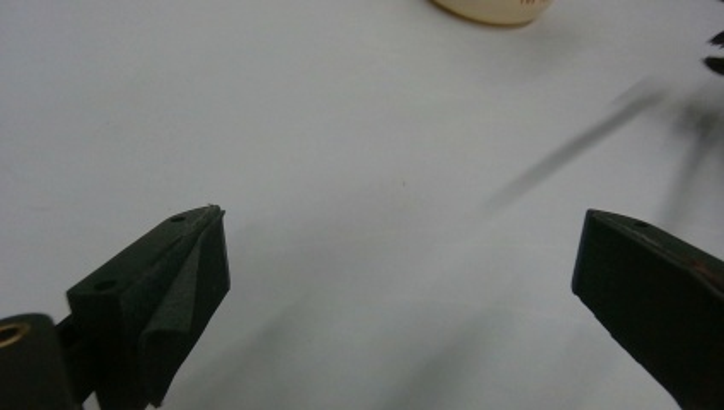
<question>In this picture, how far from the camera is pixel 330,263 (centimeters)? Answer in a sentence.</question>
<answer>From the viewpoint of this photo, pixel 330,263 is 13.0 centimeters away.</answer>
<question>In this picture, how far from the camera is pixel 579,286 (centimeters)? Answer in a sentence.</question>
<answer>From the viewpoint of this photo, pixel 579,286 is 9.1 centimeters away.</answer>
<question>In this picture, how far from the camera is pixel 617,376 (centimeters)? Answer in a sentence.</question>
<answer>From the viewpoint of this photo, pixel 617,376 is 12.1 centimeters away.</answer>
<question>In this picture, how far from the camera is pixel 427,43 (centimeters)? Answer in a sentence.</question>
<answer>From the viewpoint of this photo, pixel 427,43 is 23.3 centimeters away.</answer>
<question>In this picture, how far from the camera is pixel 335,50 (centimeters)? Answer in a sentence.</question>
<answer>From the viewpoint of this photo, pixel 335,50 is 21.3 centimeters away.</answer>
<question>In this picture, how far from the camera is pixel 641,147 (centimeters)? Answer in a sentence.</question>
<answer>From the viewpoint of this photo, pixel 641,147 is 20.1 centimeters away.</answer>
